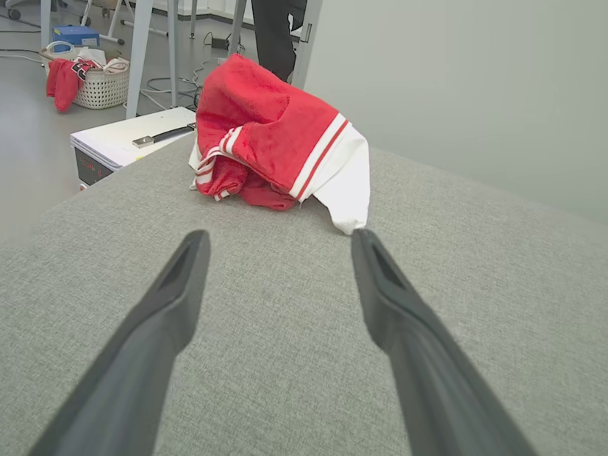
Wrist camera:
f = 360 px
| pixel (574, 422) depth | 225 mm |
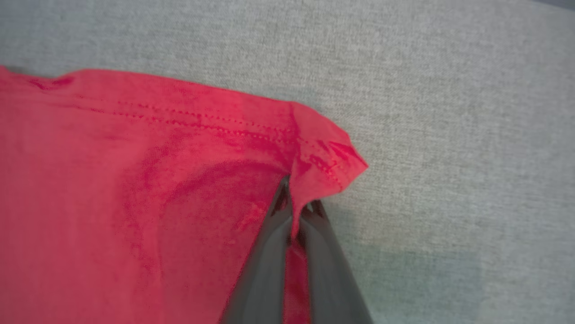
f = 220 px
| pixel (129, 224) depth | 100 mm |
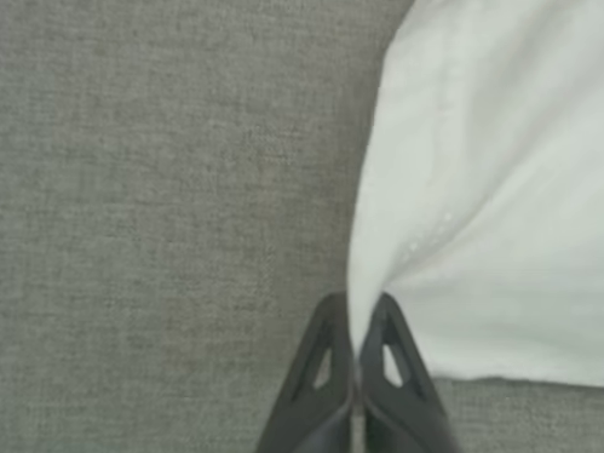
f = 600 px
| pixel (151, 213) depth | 150 mm |
